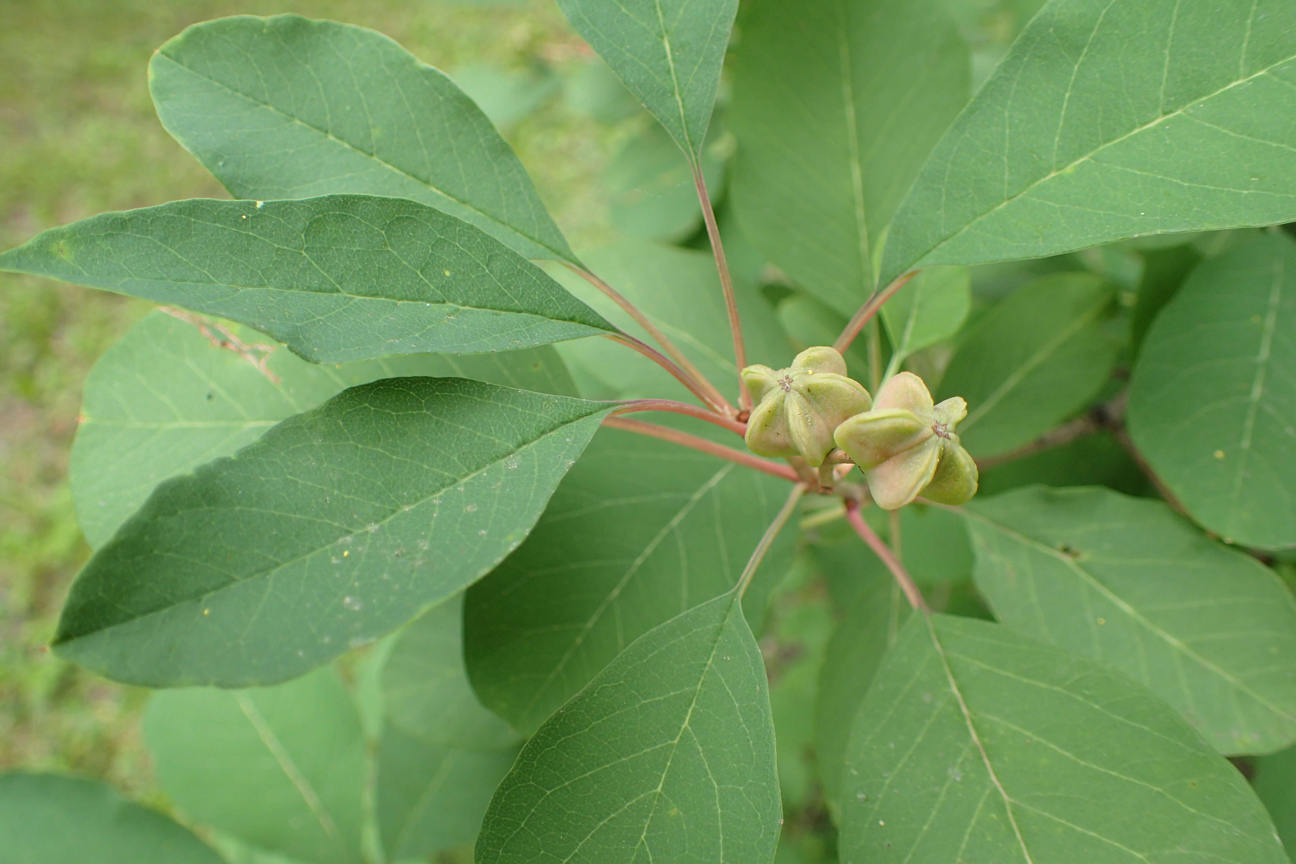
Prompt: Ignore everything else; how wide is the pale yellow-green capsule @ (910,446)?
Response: 1.3 centimetres

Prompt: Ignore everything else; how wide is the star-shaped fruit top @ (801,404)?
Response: 1.2 centimetres

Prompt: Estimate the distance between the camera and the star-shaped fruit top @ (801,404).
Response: 10.0 centimetres

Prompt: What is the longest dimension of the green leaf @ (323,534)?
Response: 5.4 centimetres

